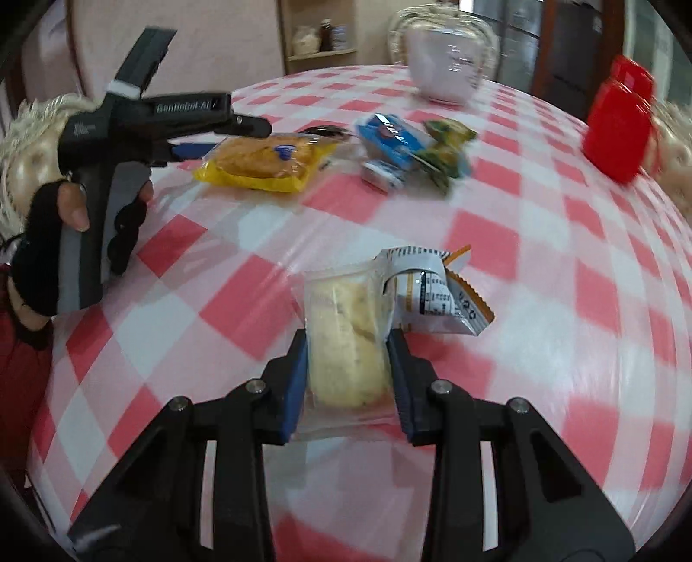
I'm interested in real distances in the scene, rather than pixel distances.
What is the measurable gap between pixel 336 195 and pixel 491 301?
0.448 feet

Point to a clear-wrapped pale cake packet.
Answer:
(342,311)

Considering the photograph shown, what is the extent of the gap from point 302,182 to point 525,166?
0.252m

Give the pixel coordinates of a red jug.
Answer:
(619, 126)

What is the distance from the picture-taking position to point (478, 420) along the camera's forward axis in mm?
64

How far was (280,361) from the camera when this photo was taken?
0.093m

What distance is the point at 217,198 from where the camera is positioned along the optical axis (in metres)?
0.213

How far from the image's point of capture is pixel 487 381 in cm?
11.1

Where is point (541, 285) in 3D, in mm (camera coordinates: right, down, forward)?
(128, 10, 144)

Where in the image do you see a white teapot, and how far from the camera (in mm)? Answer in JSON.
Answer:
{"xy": [446, 69], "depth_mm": 314}

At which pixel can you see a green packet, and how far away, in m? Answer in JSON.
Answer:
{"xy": [446, 143], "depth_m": 0.194}

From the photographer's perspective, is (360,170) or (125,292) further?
(360,170)

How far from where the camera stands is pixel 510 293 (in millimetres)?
142

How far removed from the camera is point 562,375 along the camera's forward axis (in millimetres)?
105

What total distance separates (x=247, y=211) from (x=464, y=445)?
20.5 centimetres

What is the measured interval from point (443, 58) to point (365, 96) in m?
0.155

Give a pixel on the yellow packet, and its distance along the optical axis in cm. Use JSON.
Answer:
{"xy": [264, 162], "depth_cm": 19.0}

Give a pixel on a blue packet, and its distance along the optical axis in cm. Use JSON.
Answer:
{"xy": [394, 138], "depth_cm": 19.8}

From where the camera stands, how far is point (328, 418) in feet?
0.331

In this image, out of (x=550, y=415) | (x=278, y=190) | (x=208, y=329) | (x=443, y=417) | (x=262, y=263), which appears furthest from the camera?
(x=278, y=190)

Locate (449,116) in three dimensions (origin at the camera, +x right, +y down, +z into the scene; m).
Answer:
(0.150, -0.230, 0.331)

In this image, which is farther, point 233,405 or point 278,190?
point 278,190

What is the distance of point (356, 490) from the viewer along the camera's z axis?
0.276 feet
